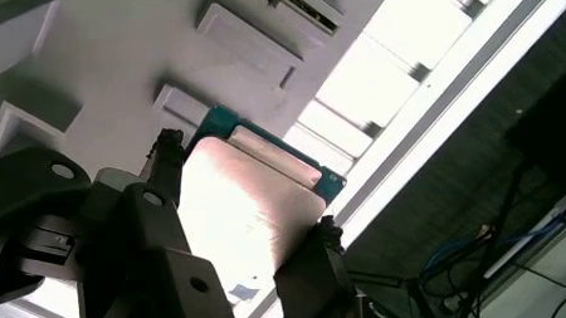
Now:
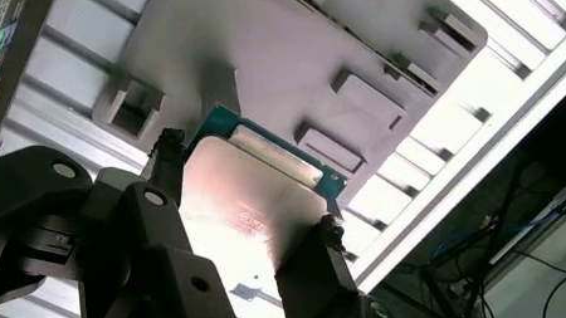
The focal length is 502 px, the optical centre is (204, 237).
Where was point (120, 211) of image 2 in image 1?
on the gripper
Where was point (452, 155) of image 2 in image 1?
[381, 129]
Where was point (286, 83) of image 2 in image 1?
[131, 21]
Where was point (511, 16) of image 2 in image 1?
out of view
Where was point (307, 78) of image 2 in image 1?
[160, 13]
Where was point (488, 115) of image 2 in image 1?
[427, 71]
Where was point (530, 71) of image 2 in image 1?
[482, 5]
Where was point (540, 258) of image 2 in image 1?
[542, 272]
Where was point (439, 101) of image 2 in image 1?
[353, 47]
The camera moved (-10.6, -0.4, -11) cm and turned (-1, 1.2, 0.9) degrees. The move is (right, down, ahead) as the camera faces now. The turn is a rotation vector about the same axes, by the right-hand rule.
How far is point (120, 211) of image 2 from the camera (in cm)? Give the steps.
In image 1: it moves with the camera, so can't triangulate
Depth ≈ 10.7 cm
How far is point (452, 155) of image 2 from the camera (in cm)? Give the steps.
In image 1: (381, 129)
Lens distortion: small
With the camera's turn undone = (381, 129) rotated by (1, -1.2, -0.9) degrees = (368, 118)
Parallax in x = 368 − 452 = -84 px
Pixels from centre = 368 − 204 = 164 px
Depth = (focal length × move right − pixels from centre × move ahead) / parallax = (502 × (-10.6) − 164 × (-11)) / (-84) = (-5321.2 − (-1804)) / (-84) = -3517.2 / (-84) = 41.9 cm
